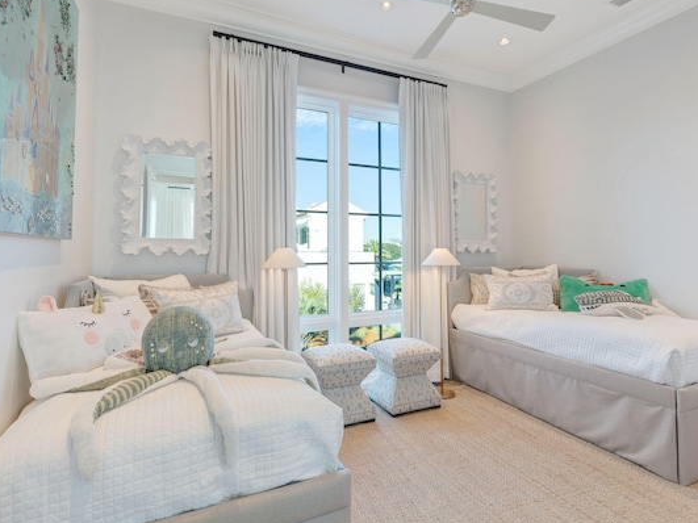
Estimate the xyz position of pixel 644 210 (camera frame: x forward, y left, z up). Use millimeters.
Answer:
(2990, -2412, 412)

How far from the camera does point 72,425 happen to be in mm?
1057

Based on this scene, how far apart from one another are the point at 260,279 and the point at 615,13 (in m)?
3.57

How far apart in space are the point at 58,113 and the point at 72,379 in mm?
1253

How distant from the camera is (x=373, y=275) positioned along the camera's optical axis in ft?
12.4

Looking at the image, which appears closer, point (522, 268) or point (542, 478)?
point (542, 478)

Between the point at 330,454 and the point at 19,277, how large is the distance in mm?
1385

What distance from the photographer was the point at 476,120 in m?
4.10

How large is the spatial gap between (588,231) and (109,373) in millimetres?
3777

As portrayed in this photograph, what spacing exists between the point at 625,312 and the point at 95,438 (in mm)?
3031

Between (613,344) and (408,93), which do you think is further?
(408,93)

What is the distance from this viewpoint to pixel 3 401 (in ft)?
4.49

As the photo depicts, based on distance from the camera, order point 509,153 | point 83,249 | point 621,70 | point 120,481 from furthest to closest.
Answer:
1. point 509,153
2. point 621,70
3. point 83,249
4. point 120,481

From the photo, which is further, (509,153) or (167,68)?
(509,153)

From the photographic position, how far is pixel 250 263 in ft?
10.0

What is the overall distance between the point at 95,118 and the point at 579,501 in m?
3.71

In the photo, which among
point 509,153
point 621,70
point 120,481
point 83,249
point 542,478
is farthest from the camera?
point 509,153

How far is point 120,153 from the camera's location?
282cm

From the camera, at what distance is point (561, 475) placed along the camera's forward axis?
2003mm

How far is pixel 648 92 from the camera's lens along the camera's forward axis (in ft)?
9.73

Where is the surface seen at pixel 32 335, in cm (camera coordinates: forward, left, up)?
(150, 120, -28)

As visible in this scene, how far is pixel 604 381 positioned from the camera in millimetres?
2260

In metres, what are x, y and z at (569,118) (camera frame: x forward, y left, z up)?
(3.61, -2.16, 1.39)
